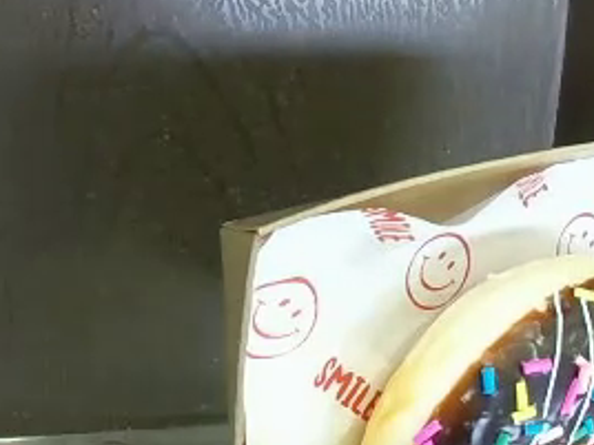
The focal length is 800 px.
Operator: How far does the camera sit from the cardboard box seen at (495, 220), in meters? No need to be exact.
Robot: The depth is 0.17 meters.
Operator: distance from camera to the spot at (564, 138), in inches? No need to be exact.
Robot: 11 inches or so.
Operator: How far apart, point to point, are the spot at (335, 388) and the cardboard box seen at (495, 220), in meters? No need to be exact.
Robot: Around 0.05 meters.
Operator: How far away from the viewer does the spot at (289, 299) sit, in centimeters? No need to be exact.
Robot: Maybe 15 centimeters.
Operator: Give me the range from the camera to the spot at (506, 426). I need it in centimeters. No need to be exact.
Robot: The depth is 15 centimeters.
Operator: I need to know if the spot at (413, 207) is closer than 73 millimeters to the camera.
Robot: Nope
